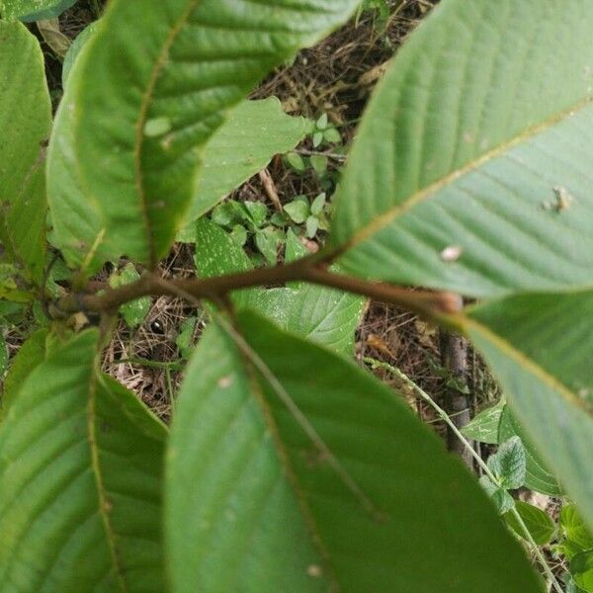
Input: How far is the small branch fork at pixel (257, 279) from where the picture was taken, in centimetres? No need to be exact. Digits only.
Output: 36
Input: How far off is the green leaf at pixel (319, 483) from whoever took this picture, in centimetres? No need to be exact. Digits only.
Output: 34
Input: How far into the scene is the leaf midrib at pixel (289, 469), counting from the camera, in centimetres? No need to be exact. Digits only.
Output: 34
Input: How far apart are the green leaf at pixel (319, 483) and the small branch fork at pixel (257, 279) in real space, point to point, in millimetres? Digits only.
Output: 74
